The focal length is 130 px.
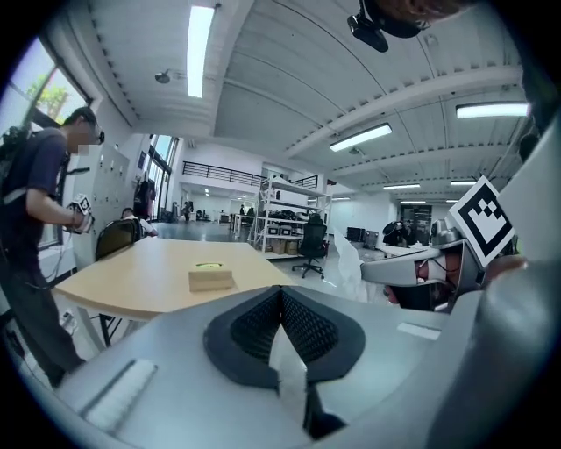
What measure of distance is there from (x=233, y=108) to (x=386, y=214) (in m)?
6.405

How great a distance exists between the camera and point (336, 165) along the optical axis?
11.844ft

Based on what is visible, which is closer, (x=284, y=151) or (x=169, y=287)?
(x=169, y=287)

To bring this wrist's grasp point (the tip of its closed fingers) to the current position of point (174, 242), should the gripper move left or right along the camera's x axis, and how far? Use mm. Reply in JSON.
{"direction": "left", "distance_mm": 907}

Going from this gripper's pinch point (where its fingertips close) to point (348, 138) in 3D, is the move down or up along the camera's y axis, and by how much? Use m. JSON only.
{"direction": "up", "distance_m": 1.477}

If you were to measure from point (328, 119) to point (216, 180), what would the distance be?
13.907ft

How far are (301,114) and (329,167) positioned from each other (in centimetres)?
236.5

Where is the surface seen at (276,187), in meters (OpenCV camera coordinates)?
(-0.102, -0.881, 3.120)

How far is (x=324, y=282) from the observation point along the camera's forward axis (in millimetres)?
2134

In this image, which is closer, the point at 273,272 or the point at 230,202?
the point at 273,272

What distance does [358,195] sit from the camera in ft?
17.762

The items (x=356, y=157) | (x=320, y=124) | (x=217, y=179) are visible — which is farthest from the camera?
(x=217, y=179)

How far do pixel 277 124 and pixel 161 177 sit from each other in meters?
4.945

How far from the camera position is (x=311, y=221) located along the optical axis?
114.02 inches

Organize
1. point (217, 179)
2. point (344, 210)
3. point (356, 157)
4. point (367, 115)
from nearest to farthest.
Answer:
point (367, 115), point (356, 157), point (217, 179), point (344, 210)

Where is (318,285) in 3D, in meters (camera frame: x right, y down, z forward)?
(0.625, 1.023, 2.029)

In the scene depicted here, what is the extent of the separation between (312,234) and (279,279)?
6.932 feet

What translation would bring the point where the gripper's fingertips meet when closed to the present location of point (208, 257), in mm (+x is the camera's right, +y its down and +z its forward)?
(-474, 163, 665)

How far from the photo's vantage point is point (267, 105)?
169.2 centimetres

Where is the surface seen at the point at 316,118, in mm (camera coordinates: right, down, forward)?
(608, -1771, 1848)

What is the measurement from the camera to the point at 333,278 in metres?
2.321

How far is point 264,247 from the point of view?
8.910ft

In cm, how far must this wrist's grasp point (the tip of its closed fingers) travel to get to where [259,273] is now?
60.5

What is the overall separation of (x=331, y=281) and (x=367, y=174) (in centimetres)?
363.9

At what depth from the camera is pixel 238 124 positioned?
220.0cm

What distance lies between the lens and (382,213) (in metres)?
4.940

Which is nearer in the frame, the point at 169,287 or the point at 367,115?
the point at 169,287
